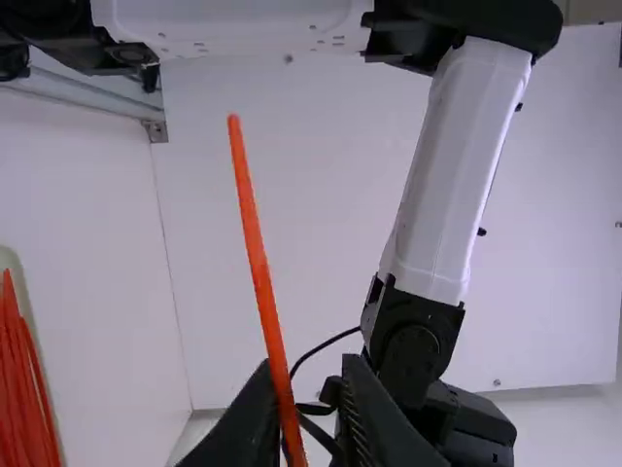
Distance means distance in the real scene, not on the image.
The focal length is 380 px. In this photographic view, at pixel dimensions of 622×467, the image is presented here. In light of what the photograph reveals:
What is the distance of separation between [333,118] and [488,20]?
538mm

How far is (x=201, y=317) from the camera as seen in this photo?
84.4cm

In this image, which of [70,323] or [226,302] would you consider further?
[226,302]

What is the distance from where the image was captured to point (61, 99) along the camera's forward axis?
18.90 inches

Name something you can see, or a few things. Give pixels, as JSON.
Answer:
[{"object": "strap", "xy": [257, 264]}]

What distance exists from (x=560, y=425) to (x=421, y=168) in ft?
2.679

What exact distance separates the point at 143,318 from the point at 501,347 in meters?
0.758

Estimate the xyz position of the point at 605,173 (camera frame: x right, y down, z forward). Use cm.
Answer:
(60.4, -13.2, 77.5)

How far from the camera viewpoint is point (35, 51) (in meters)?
0.416

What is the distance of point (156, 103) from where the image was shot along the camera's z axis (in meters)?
0.731

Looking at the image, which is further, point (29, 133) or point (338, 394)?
point (29, 133)

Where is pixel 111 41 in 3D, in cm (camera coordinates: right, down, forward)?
(-14.5, -14.1, 27.1)

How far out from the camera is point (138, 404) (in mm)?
652

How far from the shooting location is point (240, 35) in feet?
0.894

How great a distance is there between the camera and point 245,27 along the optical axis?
0.263m

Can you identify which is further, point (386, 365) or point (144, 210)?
point (144, 210)

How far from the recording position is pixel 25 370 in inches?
16.00

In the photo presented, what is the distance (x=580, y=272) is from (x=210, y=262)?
0.798 meters
